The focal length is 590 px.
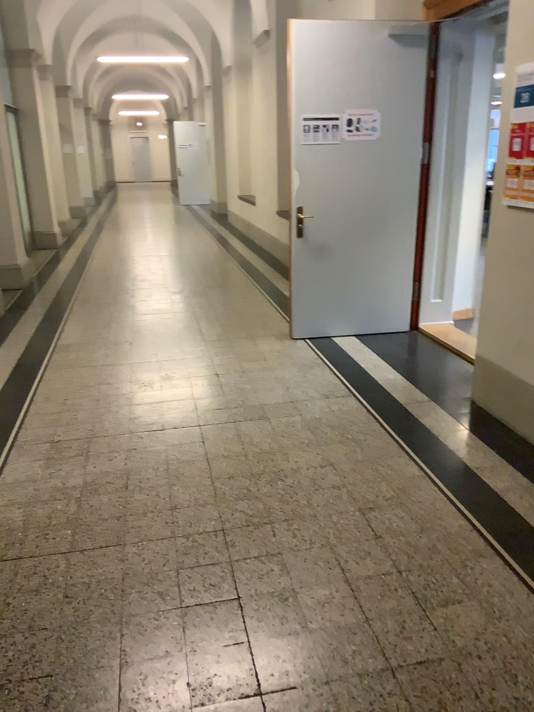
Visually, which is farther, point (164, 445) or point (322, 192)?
point (322, 192)

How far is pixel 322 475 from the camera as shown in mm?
2842

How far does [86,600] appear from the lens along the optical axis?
206 centimetres

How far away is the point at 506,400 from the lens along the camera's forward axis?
10.7 feet

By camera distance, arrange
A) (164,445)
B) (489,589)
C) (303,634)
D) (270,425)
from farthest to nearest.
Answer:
(270,425)
(164,445)
(489,589)
(303,634)

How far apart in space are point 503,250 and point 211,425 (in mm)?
1895

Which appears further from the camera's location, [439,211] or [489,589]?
[439,211]

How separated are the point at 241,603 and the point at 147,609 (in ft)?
1.06

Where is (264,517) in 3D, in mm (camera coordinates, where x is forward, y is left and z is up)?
(2523, 7, -723)

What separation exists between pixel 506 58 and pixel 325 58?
5.01 feet

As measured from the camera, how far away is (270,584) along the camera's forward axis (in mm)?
2123

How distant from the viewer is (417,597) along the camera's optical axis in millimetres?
2049

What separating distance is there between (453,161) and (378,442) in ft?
8.71

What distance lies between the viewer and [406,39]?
4.29 m

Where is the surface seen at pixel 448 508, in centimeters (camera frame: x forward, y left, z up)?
(255, -79, -70)

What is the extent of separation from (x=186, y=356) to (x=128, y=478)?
1.75 meters

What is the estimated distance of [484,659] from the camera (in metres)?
1.80

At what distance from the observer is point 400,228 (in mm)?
4730

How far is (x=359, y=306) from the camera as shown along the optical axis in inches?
192

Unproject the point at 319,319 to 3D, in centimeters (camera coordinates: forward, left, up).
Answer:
(488, -45, 23)

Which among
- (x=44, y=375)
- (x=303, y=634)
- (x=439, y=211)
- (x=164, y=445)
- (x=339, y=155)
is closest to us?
(x=303, y=634)

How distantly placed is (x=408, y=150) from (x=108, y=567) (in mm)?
3720

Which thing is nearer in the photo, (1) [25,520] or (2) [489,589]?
(2) [489,589]
